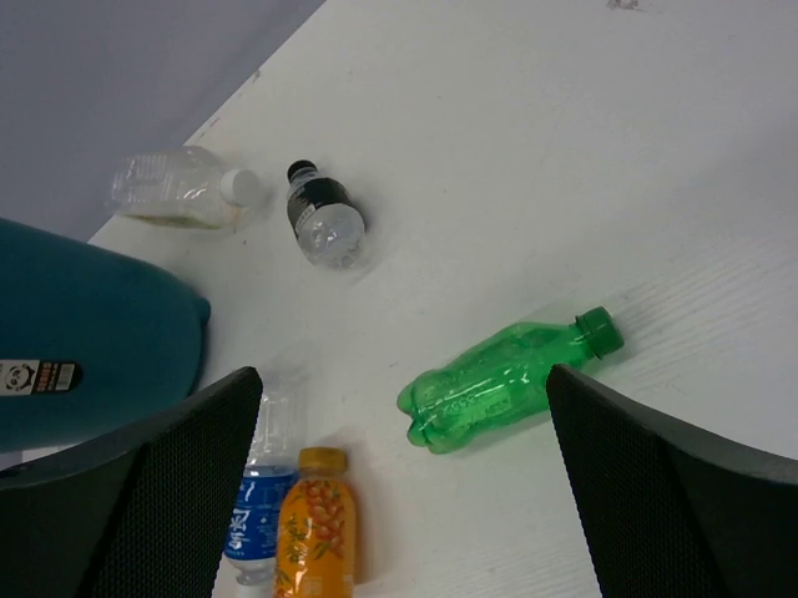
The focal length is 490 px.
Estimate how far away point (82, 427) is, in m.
0.453
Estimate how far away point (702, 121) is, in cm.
33.0
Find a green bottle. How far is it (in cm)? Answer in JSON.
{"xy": [491, 386], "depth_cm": 32.1}
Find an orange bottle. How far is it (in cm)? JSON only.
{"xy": [317, 513], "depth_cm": 38.3}
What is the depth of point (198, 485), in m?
0.105
